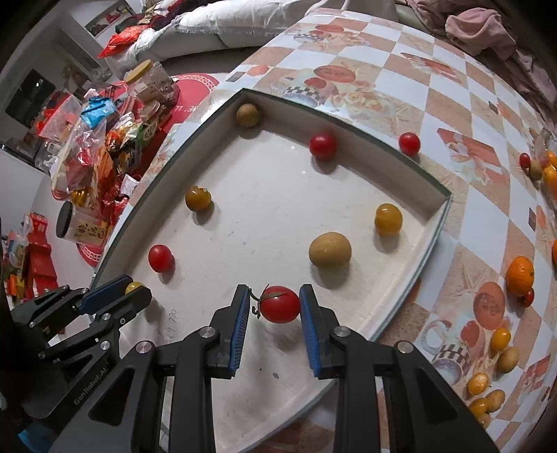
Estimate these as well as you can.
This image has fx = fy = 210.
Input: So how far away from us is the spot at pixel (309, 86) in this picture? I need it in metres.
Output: It's about 0.198 m away.
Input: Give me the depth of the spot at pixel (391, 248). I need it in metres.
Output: Maybe 0.141 m.
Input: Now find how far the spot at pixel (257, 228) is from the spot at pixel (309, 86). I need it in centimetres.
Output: Just about 17.6 cm.
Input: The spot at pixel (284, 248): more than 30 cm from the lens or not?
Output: No
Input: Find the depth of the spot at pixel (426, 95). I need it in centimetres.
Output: About 16.2 cm.
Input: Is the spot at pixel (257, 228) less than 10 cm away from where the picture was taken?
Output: No
